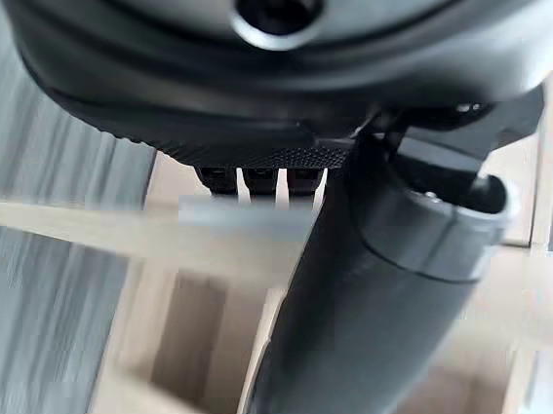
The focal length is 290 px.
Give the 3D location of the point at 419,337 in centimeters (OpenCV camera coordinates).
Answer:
(3.0, 2.8, 6.0)

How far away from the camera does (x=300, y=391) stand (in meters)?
0.073

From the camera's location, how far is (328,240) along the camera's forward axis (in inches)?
2.50

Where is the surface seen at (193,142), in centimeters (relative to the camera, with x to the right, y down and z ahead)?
(-1.9, -1.5, 6.9)

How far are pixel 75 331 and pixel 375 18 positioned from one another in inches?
33.82

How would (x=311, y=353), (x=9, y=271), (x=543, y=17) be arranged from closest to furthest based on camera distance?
(x=543, y=17), (x=311, y=353), (x=9, y=271)

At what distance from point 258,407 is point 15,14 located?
0.334 ft

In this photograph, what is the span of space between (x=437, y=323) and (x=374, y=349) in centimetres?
1.4

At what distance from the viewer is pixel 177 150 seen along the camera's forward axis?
0.272 ft

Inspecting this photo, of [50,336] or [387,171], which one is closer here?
[387,171]

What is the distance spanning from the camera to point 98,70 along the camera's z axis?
2.02 inches

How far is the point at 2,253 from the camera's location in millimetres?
558

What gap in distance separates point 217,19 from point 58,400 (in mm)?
926

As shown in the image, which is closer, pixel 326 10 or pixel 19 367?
pixel 326 10

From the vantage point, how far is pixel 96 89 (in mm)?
55

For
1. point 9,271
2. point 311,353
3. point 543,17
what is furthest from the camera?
point 9,271

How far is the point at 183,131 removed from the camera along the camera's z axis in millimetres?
63

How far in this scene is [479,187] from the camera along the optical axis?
5.9 centimetres

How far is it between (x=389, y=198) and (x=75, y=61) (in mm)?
58

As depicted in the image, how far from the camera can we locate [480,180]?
2.36 inches

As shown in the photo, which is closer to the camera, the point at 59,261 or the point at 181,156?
the point at 181,156

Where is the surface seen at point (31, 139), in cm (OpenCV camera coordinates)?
(-43.7, -11.9, 54.8)

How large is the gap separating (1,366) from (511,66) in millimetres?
848
